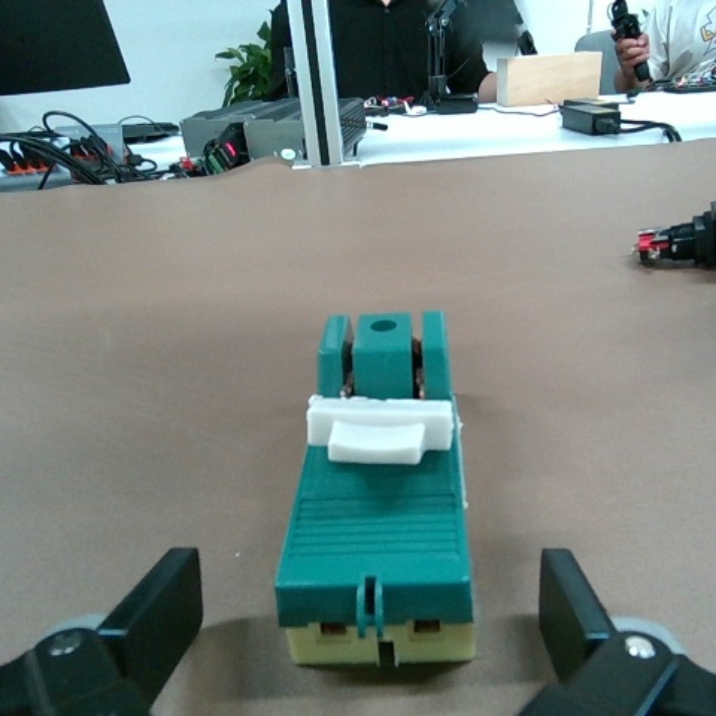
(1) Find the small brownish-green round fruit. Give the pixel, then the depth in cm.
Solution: I'd need a view that shows the small brownish-green round fruit, and this one doesn't.
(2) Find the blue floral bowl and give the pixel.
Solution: I can't tell, because I don't see any blue floral bowl.
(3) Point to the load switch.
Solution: x=381, y=479
